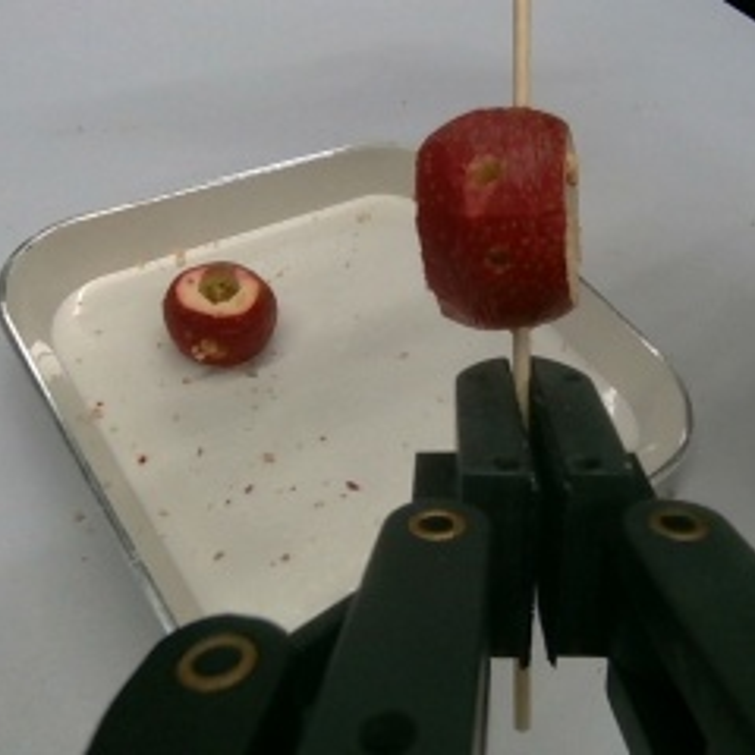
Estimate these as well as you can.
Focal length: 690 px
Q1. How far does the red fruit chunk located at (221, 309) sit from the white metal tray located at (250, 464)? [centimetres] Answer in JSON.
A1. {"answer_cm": 4.1}

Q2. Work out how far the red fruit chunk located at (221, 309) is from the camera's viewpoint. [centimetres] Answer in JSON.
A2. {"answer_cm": 17.8}

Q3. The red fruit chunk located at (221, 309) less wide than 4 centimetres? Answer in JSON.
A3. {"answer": true}

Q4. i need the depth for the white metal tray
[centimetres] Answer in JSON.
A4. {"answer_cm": 17.3}

